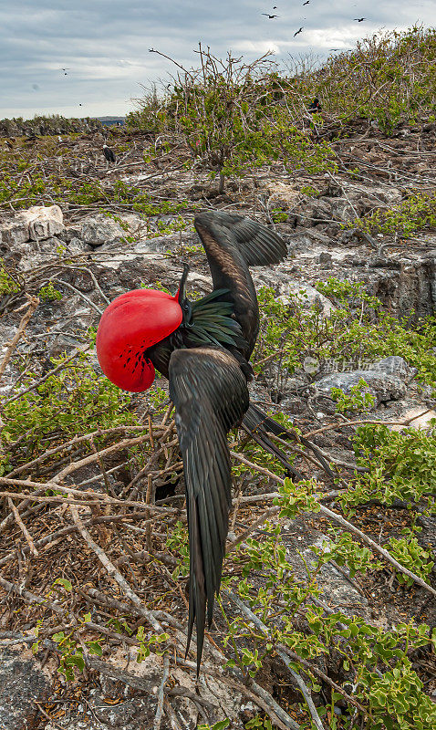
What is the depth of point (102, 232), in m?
3.65
